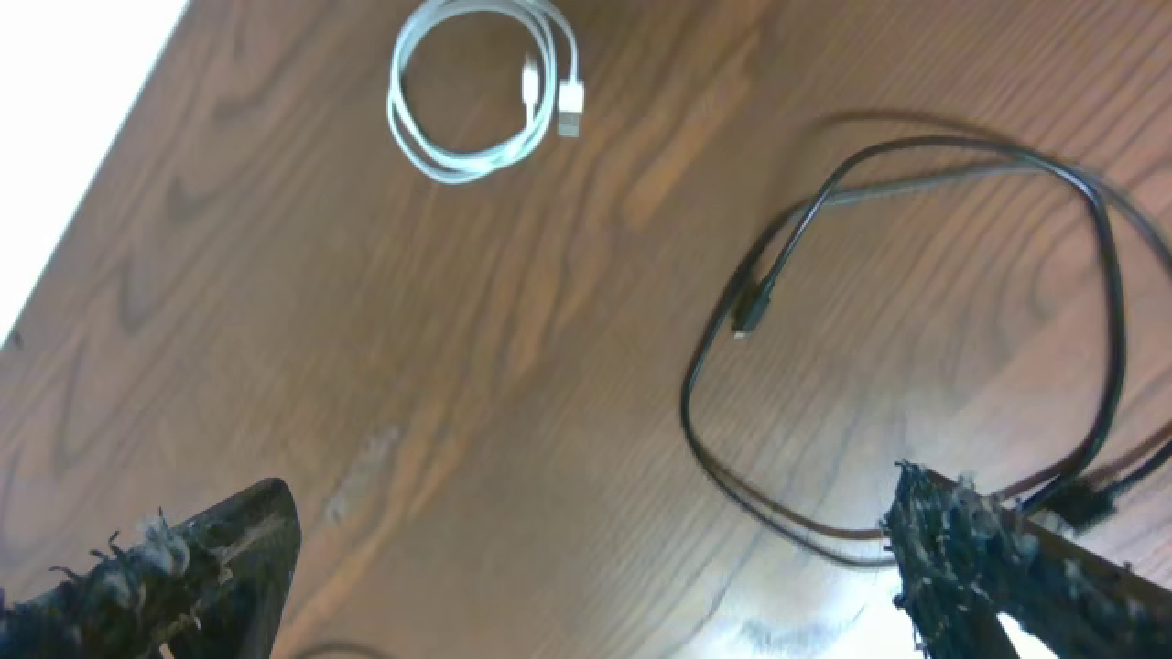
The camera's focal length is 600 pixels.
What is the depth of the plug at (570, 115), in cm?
33.7
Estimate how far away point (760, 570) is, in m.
0.316
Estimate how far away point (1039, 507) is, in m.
0.279
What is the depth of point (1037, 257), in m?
0.276
